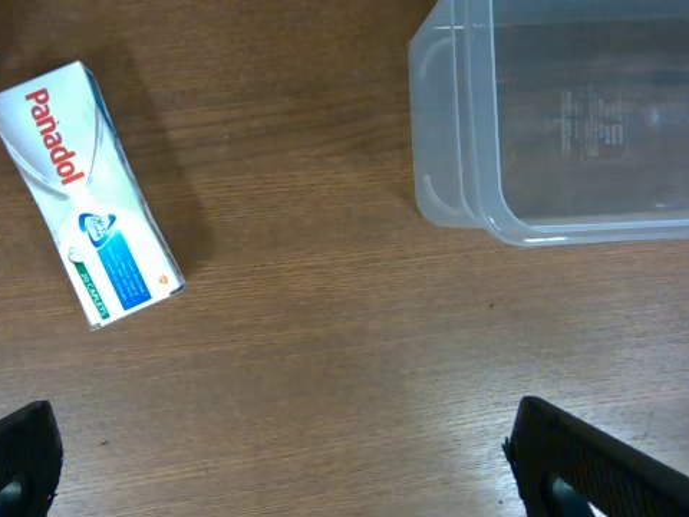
Does the container @ (580,95) sit on the left-hand side of the gripper in this picture? (yes/no) Answer: No
Tell me the distance from the viewpoint to the container @ (580,95). Answer: 27.6 cm
